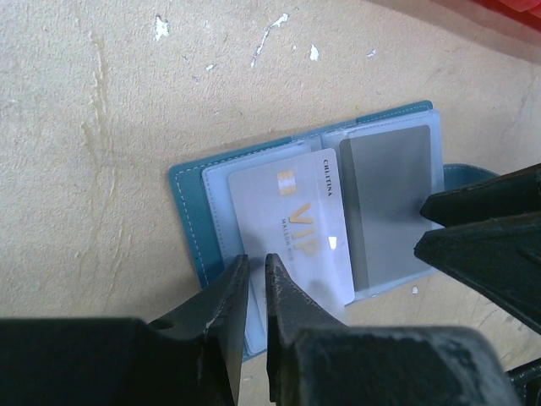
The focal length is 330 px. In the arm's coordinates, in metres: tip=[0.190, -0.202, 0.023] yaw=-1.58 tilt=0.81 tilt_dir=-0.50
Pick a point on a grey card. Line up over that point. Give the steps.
Grey card: at (385, 167)
Going straight down, the gripper lands at: (252, 258)
Gap right in the picture ≈ 0.074 m
Gap up in the picture ≈ 0.042 m
Picture right, in the arm's axes = (cos(yaw), sin(yaw)) = (cos(-1.58), sin(-1.58)) = (-0.009, -1.000)
Picture up, in the arm's axes = (-sin(yaw), cos(yaw)) = (1.000, -0.009)
Move = gap right * picture right + gap up * picture up = 0.074 * (-0.009, -1.000) + 0.042 * (1.000, -0.009) = (0.041, -0.074) m
Target = tip + move = (0.190, -0.202) + (0.041, -0.074) = (0.231, -0.276) m
Length of the move = sqrt(0.041^2 + (-0.074)^2) = 0.085 m
Already lined up (within 0.02 m)? 0.085 >= 0.02, so no
